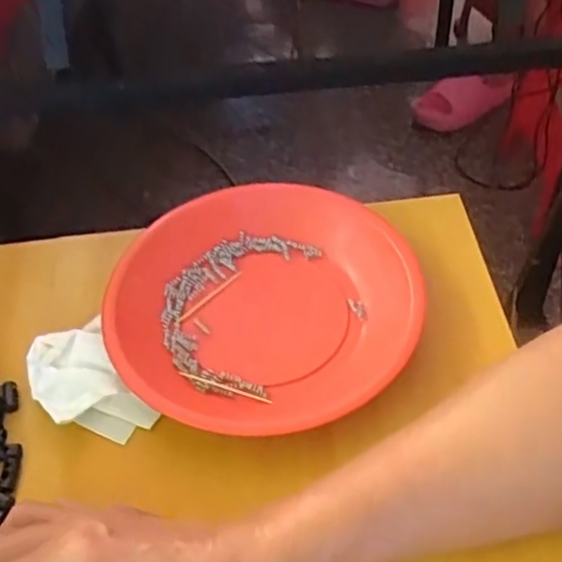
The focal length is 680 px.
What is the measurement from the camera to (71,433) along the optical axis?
401mm

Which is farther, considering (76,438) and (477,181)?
(477,181)

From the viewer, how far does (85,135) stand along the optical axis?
1.189 meters

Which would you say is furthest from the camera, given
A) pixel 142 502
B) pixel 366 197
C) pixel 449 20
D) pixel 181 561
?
pixel 449 20

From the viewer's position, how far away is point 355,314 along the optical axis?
44.1cm

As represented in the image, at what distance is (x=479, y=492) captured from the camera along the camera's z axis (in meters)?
0.314

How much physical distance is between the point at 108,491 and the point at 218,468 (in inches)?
2.57

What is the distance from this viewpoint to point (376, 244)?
0.459 metres

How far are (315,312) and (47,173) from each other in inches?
36.51

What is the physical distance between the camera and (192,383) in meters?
0.411

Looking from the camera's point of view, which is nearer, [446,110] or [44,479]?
[44,479]

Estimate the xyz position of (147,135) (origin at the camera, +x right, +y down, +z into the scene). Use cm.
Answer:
(-23.8, -25.9, 121.8)

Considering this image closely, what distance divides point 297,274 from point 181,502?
0.559 feet

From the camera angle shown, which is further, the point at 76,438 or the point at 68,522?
the point at 76,438

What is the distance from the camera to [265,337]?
43.9 centimetres

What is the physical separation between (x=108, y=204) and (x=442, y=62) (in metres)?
0.748

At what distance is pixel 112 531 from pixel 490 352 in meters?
0.246

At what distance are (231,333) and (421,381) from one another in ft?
0.409

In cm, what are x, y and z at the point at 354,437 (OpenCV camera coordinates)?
(4.1, 8.6, 37.5)

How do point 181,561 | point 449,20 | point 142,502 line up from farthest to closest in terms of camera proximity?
1. point 449,20
2. point 142,502
3. point 181,561

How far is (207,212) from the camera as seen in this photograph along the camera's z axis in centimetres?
48.7

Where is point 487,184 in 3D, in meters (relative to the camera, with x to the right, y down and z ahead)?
(0.374, -0.174, 1.254)

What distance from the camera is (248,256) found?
480 mm
